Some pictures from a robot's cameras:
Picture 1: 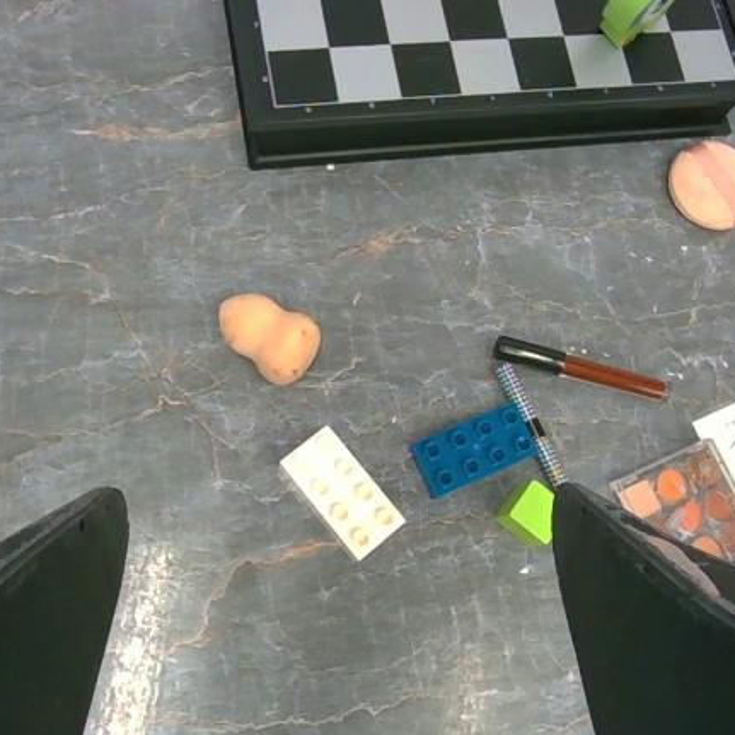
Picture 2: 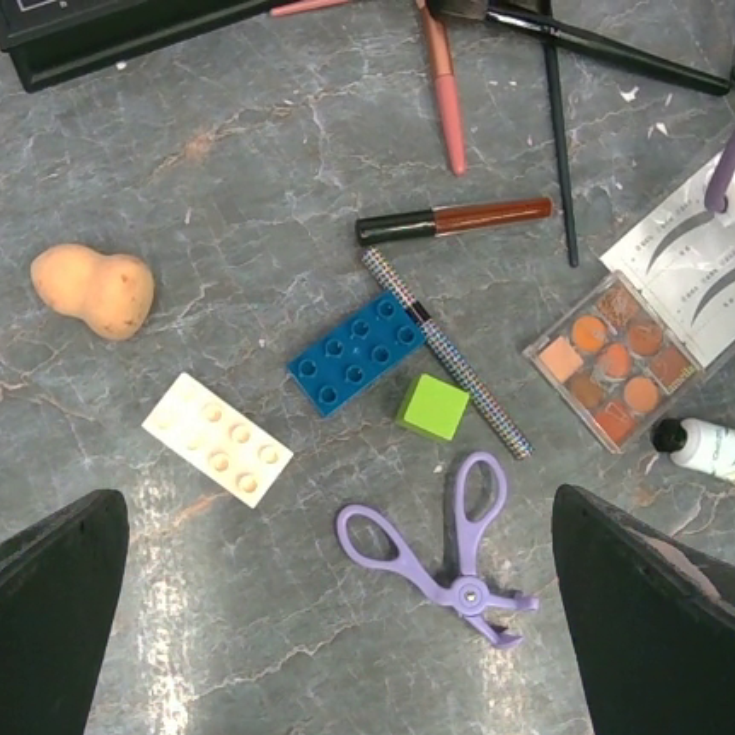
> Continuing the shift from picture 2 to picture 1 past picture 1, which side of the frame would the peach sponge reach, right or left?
Right
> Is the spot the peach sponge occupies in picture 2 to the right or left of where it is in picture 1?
Left
